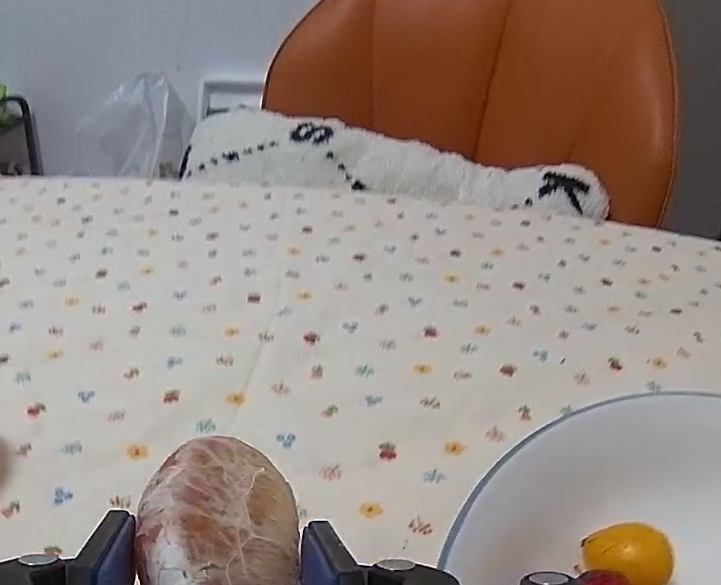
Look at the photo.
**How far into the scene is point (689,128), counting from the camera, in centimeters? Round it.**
157 centimeters

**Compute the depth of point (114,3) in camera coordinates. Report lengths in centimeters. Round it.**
161 centimeters

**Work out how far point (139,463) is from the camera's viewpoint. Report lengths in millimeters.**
243 millimeters

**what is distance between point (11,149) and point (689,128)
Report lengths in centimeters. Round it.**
174 centimeters

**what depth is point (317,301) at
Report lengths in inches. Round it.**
14 inches

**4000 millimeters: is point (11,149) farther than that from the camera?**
no

